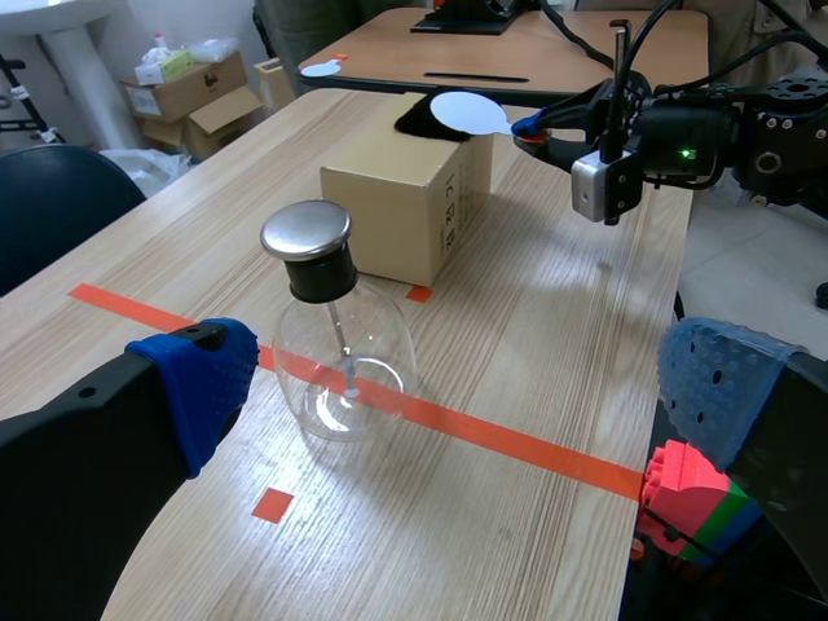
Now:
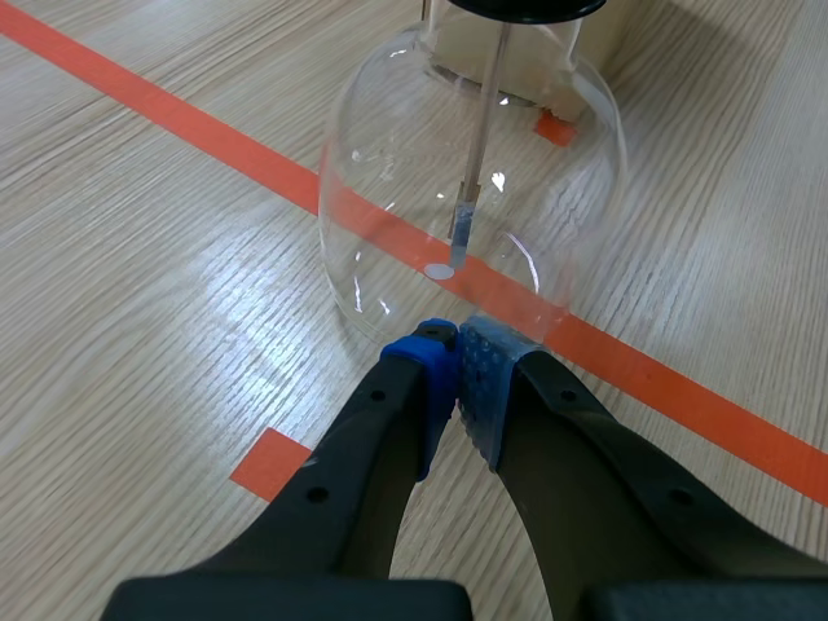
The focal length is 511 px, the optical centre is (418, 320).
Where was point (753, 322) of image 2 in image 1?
[529, 384]
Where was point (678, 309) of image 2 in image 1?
[485, 386]
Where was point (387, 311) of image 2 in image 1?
[323, 419]
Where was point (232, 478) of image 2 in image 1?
[252, 514]
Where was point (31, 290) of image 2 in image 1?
hidden
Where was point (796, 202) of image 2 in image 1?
[561, 309]
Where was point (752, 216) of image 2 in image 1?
[534, 323]
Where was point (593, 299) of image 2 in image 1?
[437, 390]
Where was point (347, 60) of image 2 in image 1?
hidden
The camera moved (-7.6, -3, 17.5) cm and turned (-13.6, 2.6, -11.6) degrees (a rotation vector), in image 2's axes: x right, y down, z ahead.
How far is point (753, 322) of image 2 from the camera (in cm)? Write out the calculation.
Match in image 1: (529, 384)
Lens distortion: small
Without the rotation = (529, 384) rotated by (13.6, -2.6, 11.6) degrees = (502, 281)
Shift in x = 502 - 753 = -251 px
Pixels from centre = 502 - 418 = 84 px
Depth = (focal length * move right - pixels from centre * move ahead) / shift = (511 * (-7.6) - 84 * 17.5) / (-251) = (-3883.6 - 1470) / (-251) = -5353.6 / (-251) = 21.3 cm
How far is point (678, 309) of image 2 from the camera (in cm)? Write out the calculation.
Match in image 1: (485, 386)
Lens distortion: small
Without the rotation = (485, 386) rotated by (13.6, -2.6, 11.6) degrees = (459, 275)
Shift in x = 459 - 678 = -219 px
Pixels from centre = 459 - 418 = 41 px
Depth = (focal length * move right - pixels from centre * move ahead) / shift = (511 * (-7.6) - 41 * 17.5) / (-219) = (-3883.6 - 717.5) / (-219) = -4601.1 / (-219) = 21.0 cm
